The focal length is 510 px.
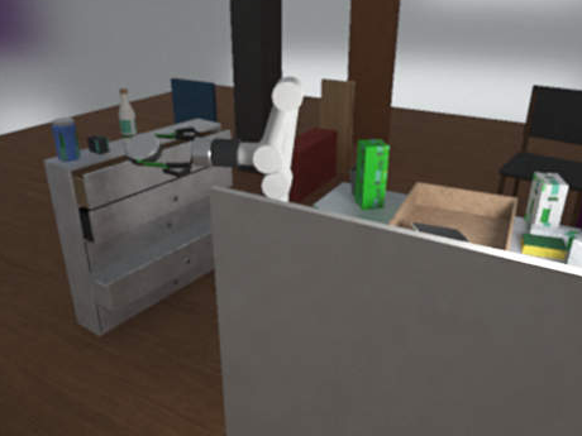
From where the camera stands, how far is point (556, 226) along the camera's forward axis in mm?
1421

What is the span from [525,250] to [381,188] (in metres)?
0.45

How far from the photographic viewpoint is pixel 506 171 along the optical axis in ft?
8.84

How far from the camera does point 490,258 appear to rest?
88.7cm

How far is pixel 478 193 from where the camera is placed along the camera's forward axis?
154.0 centimetres

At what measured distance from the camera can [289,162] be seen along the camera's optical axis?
4.088 ft

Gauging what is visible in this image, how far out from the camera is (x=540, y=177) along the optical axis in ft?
4.67

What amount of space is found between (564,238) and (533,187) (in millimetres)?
178

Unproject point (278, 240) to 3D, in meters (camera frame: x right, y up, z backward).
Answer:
(-0.026, -0.049, -1.110)

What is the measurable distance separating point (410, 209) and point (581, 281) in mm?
758

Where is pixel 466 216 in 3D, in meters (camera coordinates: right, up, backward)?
(0.534, 0.004, -1.553)

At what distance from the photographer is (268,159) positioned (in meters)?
1.20

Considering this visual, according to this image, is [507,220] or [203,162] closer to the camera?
[203,162]

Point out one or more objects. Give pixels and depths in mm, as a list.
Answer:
- can (143,149): 1252 mm
- sponge (543,245): 1323 mm
- box (371,173): 1555 mm

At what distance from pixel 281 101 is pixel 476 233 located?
694 millimetres

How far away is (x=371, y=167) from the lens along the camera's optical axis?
154.5 cm
